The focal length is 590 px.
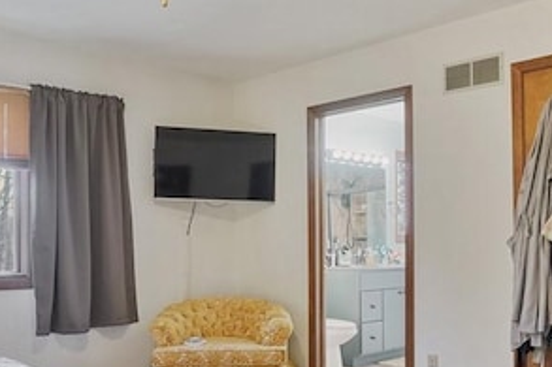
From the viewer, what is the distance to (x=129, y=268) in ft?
13.8

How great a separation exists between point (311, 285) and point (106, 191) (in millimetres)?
1620

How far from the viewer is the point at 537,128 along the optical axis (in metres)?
3.24

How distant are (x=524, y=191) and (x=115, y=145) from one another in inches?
105

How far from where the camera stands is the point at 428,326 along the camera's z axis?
3.64 m

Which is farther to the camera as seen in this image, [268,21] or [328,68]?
[328,68]

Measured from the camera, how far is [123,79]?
4418 mm

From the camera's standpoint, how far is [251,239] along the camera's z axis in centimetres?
484

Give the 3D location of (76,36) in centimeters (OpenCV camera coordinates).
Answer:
(-129, -93, 392)

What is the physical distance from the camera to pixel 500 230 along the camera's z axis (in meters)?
3.40

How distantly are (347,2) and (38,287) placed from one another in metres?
2.57

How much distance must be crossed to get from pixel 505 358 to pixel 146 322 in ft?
8.19

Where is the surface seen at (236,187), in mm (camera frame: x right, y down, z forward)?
(-304, 41, 4548)

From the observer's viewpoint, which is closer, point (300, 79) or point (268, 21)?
point (268, 21)

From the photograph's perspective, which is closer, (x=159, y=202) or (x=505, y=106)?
(x=505, y=106)

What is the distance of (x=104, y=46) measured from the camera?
4.11 meters

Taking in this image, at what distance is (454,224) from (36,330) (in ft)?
8.91

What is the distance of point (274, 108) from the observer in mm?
4781

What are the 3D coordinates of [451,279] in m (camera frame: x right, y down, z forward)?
(1.06, 0.59, 3.57)

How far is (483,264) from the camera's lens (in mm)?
3446

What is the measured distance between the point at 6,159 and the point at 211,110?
5.69 feet
